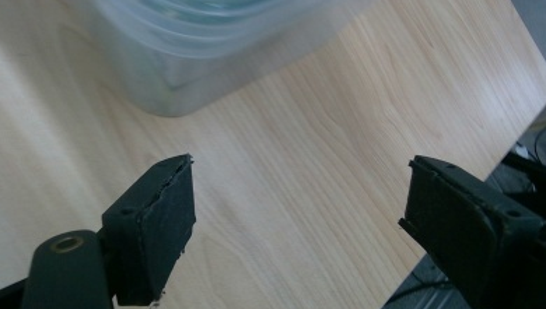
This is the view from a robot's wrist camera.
Seen from the camera, pixel (310, 295) lies at a depth of 7.9 inches.
Measured point to point, pixel (336, 6) and pixel (346, 111) are 3.8 inches apart.
The actual distance between pixel (189, 294) and pixel (10, 101) is close to 5.5 inches.
The Euclidean distance from pixel (310, 295) to pixel (2, 197) measures 7.1 inches.
Relative to the camera, pixel (346, 111) sits at a depth of 9.6 inches.
